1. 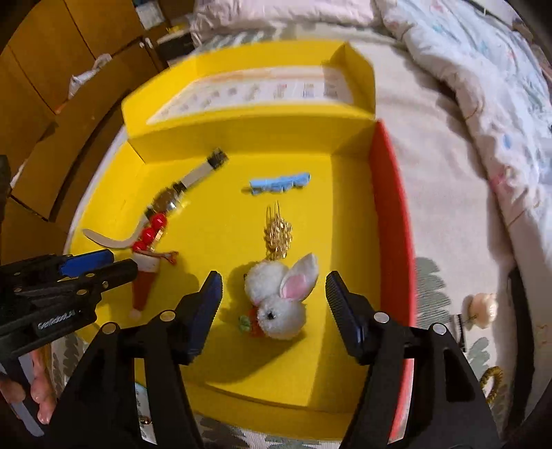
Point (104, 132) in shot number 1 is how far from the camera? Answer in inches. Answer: Approximately 28.4 inches.
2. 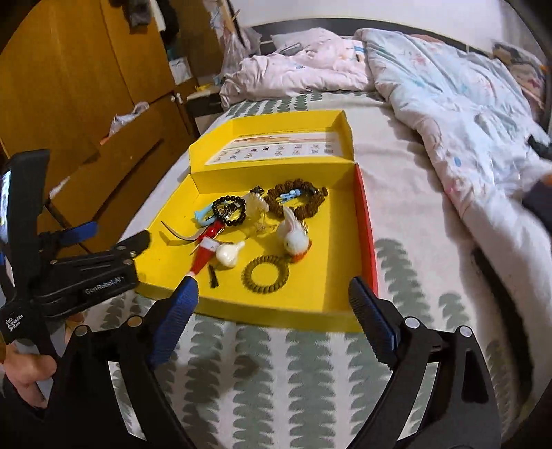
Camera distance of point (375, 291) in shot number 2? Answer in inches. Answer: It's roughly 6.6 inches from the lens.
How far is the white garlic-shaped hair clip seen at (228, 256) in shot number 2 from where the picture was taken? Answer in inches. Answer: I'd estimate 10.4 inches.
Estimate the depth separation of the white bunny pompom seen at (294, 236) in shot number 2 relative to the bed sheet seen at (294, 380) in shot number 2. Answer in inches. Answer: It's 2.6 inches farther away.
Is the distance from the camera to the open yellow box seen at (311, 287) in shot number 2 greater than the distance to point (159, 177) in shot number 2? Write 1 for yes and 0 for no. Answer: 0
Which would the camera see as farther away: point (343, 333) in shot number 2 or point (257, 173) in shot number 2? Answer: That would be point (257, 173) in shot number 2.
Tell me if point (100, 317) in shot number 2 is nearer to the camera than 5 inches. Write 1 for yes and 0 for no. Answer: 0
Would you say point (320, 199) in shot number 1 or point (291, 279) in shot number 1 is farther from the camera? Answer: Point (320, 199) in shot number 1 is farther.
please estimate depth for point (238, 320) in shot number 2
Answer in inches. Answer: Looks like 8.8 inches.
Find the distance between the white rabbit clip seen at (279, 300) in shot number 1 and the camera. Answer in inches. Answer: Looks like 4.7 inches.
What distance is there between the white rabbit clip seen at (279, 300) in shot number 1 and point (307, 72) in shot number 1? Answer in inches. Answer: About 12.9 inches.
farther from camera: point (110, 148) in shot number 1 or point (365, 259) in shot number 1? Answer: Point (110, 148) in shot number 1 is more distant.
